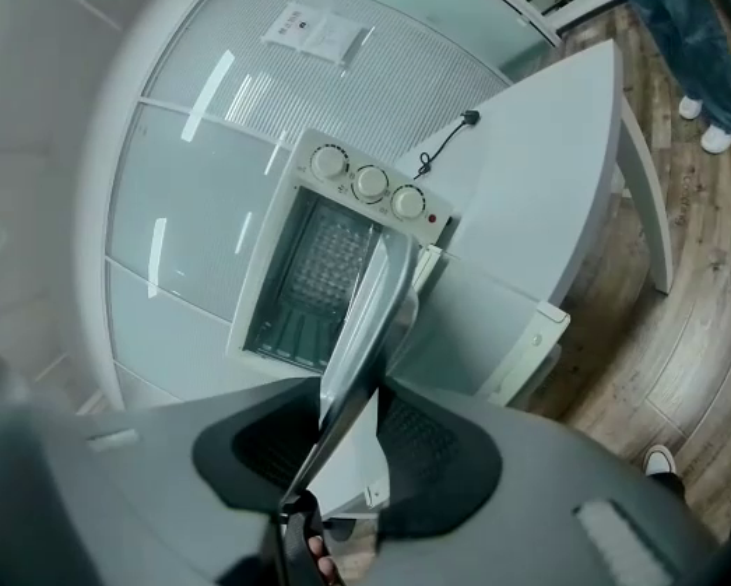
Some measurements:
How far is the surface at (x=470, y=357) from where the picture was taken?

About 0.204 m from the camera.

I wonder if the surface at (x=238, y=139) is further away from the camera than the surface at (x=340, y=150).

yes

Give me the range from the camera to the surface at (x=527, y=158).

Roughly 0.197 m from the viewpoint.

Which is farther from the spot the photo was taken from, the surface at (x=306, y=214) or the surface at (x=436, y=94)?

The surface at (x=436, y=94).

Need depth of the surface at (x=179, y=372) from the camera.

The surface at (x=179, y=372) sits about 1.267 m away.

